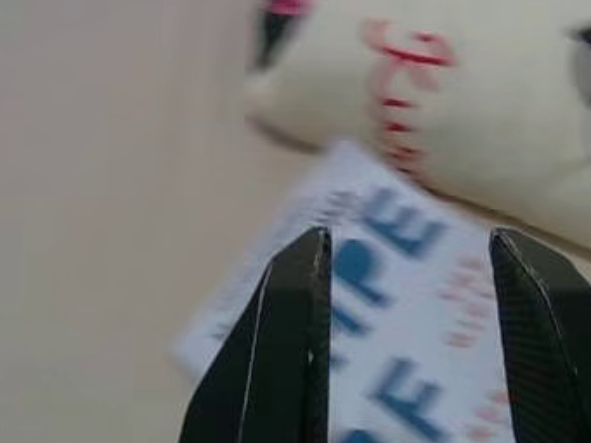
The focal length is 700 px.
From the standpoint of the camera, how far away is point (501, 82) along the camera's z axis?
14.50 inches

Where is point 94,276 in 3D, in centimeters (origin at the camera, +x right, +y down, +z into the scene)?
(-11.6, 3.1, 42.6)

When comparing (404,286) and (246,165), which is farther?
(246,165)

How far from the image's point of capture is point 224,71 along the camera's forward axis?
0.505m

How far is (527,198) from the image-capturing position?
37.5cm

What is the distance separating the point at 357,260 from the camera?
386mm

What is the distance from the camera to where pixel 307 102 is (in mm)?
422

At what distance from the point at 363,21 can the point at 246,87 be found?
0.126m

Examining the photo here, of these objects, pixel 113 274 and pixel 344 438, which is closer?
pixel 344 438

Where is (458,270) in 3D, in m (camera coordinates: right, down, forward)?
(0.086, 0.026, 0.372)

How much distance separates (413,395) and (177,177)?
0.206 m

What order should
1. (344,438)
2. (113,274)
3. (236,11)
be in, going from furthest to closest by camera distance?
(236,11)
(113,274)
(344,438)

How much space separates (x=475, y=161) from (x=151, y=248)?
19.8cm

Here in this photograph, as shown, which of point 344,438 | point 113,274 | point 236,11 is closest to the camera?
point 344,438

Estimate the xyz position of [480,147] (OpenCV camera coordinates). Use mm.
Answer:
(101, -40, 376)

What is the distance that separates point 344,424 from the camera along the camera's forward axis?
1.157 feet

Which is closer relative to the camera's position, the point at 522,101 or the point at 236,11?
the point at 522,101

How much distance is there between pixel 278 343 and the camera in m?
0.082

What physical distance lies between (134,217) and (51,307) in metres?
0.070

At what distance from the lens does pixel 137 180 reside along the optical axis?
1.509 ft

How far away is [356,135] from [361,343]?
122mm

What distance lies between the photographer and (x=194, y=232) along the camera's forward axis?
437 mm

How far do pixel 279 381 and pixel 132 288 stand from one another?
0.356m
